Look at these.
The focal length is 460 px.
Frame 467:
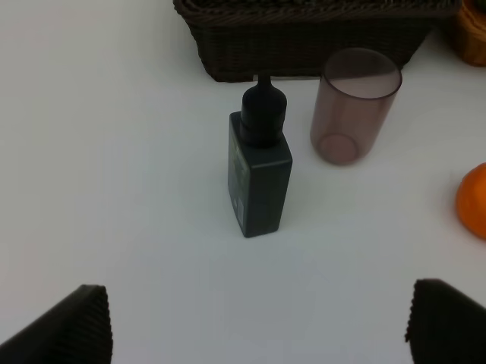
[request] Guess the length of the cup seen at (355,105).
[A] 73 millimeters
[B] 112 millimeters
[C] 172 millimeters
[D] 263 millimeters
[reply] B
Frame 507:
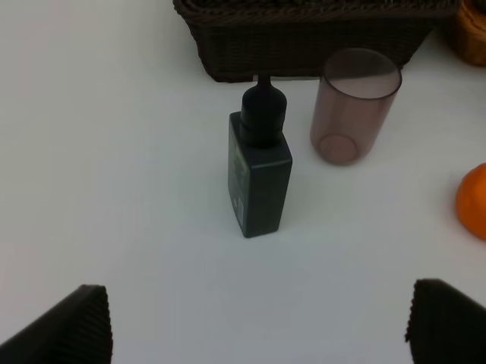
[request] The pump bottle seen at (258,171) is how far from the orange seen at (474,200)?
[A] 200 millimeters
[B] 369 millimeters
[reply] A
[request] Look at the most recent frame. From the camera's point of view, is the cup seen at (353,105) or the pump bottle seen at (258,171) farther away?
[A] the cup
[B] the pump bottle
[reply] A
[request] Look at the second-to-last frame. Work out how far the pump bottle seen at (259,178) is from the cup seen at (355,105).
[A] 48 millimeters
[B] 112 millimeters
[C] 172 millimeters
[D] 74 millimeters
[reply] B
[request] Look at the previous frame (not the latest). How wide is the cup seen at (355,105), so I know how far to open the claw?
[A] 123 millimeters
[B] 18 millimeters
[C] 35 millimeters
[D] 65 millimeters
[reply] D
